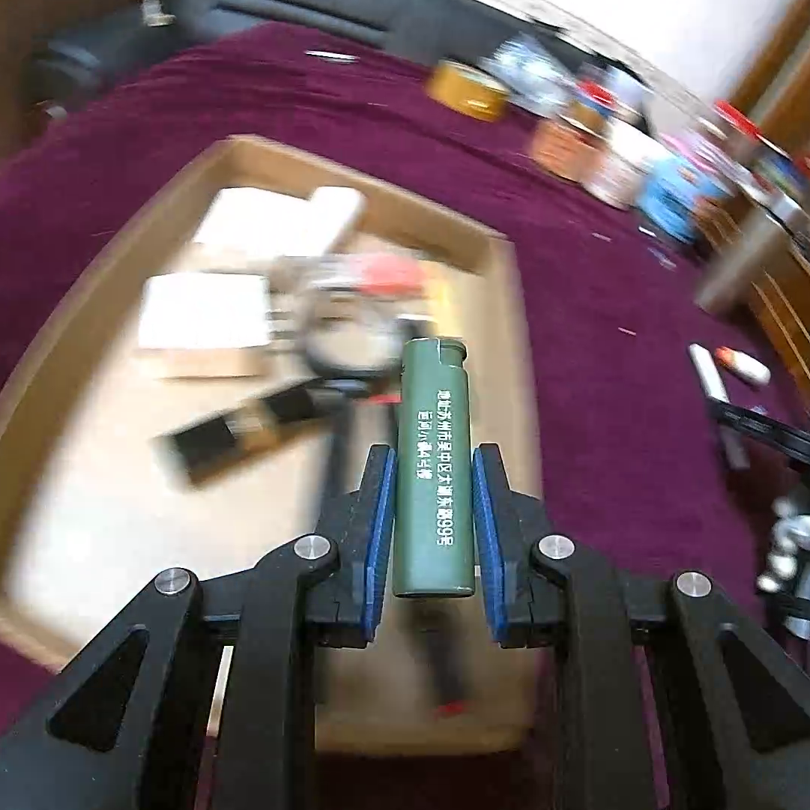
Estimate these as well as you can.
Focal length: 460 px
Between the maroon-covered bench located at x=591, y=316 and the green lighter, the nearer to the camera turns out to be the green lighter.
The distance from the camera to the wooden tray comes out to 13 centimeters.
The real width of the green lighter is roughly 2 centimeters.
